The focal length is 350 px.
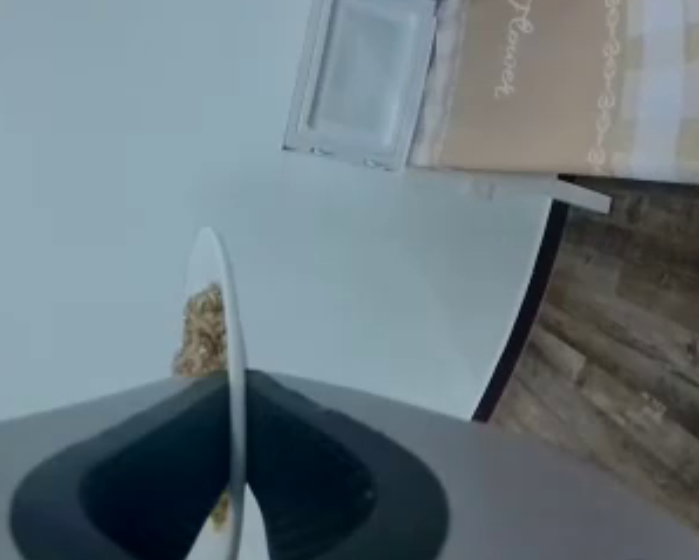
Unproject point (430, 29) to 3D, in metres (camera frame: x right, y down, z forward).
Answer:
(0.183, -0.463, 0.592)

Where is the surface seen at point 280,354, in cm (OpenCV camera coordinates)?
(-20.5, 23.6, 110.0)

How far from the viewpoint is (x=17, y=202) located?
746mm

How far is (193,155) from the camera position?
33.28 inches

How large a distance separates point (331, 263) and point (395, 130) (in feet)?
1.552

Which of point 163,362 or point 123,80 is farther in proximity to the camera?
point 163,362

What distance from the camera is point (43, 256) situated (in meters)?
0.821

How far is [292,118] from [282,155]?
316 millimetres

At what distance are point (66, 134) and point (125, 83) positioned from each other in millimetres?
239

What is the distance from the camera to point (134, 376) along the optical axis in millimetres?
1019

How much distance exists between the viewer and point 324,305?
107.9 centimetres

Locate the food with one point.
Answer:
(198, 324)

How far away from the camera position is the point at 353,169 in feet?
3.172

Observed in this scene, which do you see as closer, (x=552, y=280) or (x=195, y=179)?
(x=195, y=179)

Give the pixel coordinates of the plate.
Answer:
[238,418]

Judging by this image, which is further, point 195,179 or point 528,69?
point 195,179

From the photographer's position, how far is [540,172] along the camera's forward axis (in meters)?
0.387

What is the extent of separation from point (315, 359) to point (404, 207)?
0.535 meters

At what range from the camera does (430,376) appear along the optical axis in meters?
1.265
